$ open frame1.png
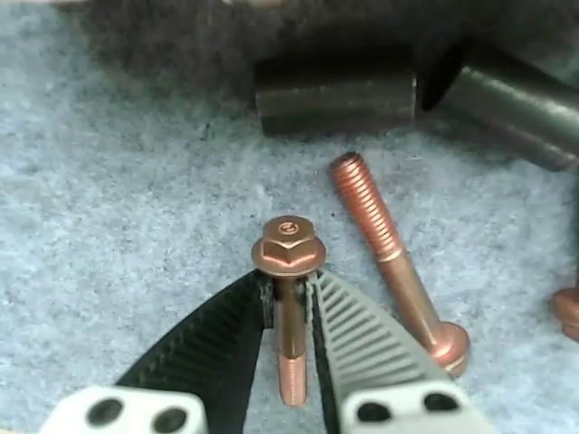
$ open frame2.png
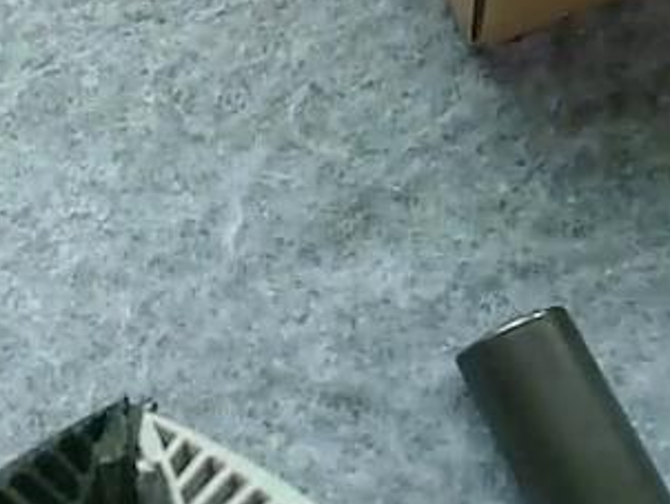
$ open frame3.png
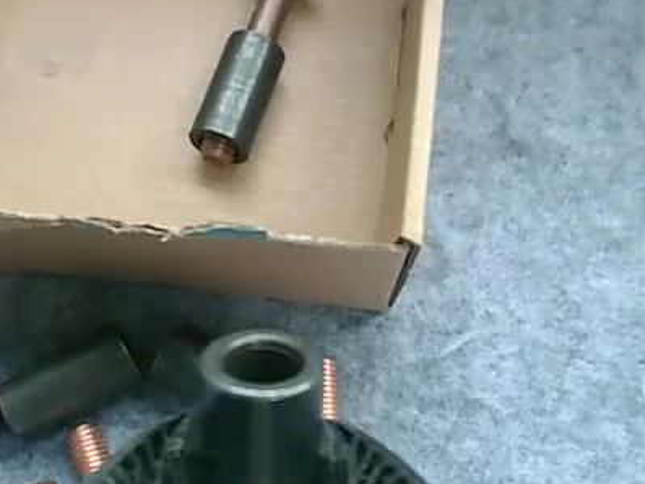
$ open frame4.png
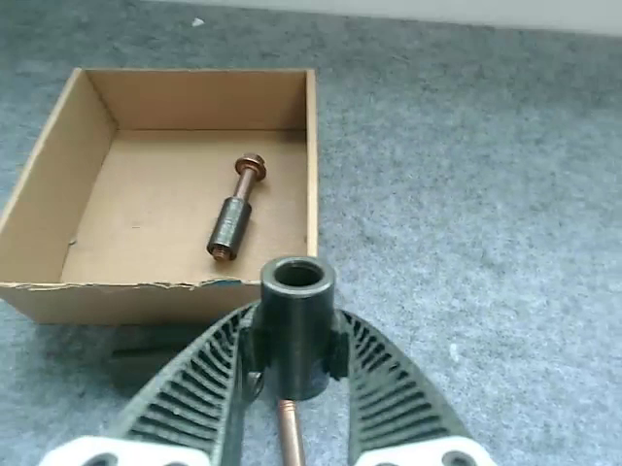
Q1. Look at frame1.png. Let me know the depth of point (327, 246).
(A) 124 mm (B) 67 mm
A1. A

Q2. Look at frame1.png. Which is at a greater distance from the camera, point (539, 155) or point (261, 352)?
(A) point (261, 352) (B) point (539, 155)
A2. A

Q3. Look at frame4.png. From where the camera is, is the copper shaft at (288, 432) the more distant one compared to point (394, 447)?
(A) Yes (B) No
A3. A

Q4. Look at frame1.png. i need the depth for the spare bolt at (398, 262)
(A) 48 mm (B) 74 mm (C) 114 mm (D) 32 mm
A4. C

